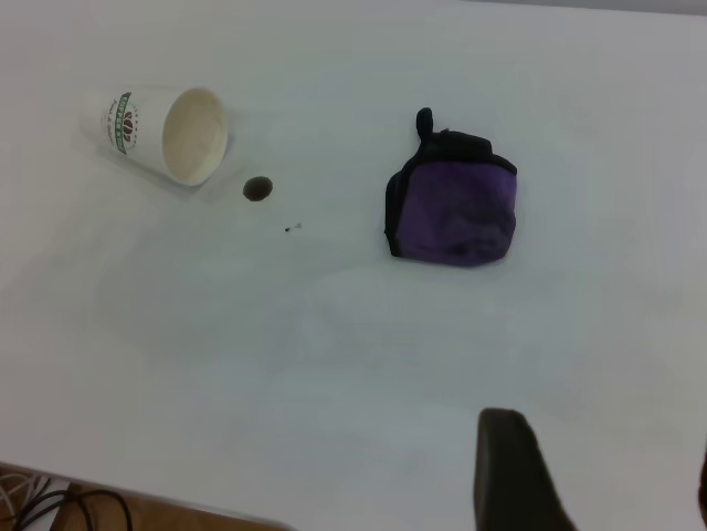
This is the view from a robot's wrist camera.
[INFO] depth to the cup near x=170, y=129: 613 mm
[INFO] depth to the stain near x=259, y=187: 634 mm
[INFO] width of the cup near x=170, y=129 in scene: 76 mm
